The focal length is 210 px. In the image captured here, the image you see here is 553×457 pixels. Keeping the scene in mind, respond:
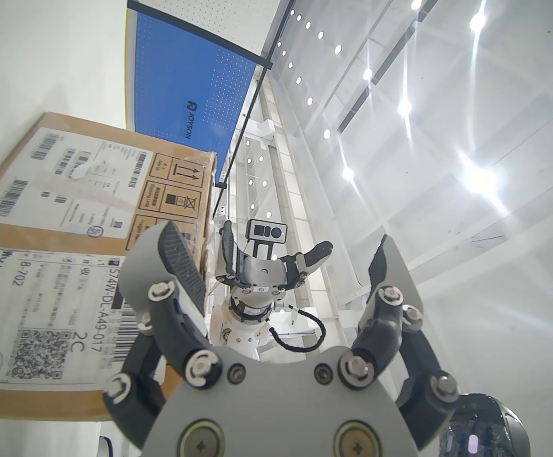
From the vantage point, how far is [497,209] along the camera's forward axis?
4641 mm

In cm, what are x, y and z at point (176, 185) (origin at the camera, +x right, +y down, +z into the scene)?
(-10.6, -4.2, 20.3)

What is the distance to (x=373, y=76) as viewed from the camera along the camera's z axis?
7887 millimetres

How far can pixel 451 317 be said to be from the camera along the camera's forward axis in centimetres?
519.9

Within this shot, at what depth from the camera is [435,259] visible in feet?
19.56

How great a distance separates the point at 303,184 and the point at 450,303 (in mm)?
7470

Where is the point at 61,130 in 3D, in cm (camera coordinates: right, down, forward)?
(-21.2, -9.3, 18.1)

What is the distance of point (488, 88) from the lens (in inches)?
177.34

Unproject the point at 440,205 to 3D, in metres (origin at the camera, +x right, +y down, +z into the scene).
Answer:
(4.585, -0.655, 5.874)

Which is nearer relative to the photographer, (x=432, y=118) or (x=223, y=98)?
(x=223, y=98)

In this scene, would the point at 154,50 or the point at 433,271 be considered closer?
the point at 154,50

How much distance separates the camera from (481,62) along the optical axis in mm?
4531

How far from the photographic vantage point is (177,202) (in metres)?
0.20

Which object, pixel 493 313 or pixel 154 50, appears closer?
pixel 154 50

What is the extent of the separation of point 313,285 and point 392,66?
8697mm

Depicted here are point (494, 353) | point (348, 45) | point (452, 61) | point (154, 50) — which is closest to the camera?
point (154, 50)

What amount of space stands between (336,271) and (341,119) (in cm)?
675.2

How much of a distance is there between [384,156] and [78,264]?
8827 millimetres

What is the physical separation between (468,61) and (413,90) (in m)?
1.74

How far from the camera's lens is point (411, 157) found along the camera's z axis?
668.0 cm

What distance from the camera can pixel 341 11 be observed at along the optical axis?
8.69 metres

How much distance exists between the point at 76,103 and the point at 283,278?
0.33 metres

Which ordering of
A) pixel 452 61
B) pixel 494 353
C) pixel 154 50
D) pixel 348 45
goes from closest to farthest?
pixel 154 50 < pixel 494 353 < pixel 452 61 < pixel 348 45
